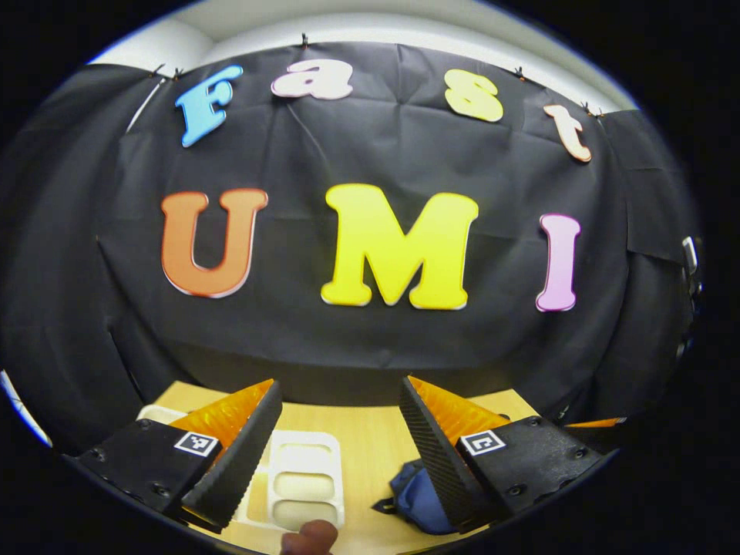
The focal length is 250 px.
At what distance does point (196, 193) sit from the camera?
42.5 cm

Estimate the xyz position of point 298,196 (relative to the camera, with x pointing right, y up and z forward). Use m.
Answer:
(-0.142, 0.189, 0.462)

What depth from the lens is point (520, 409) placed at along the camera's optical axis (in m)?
0.527

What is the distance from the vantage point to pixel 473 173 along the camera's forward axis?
48.0 centimetres

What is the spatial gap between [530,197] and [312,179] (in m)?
0.505

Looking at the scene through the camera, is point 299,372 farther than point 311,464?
Yes

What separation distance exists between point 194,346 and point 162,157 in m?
0.583

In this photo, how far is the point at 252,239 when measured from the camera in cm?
46.3

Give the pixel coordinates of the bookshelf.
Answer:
(306, 478)

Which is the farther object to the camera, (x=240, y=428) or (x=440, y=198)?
(x=440, y=198)

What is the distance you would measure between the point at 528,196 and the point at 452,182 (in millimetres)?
204

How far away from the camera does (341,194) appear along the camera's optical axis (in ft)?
1.537

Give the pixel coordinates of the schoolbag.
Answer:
(418, 501)

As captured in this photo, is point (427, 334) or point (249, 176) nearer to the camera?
point (249, 176)

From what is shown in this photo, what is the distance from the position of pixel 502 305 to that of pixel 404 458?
1.487 ft

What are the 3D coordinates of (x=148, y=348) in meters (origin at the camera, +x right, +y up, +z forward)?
(-0.657, -0.241, 0.485)

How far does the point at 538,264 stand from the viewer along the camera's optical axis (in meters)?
0.488

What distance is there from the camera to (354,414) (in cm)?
56.4

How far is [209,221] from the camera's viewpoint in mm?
442
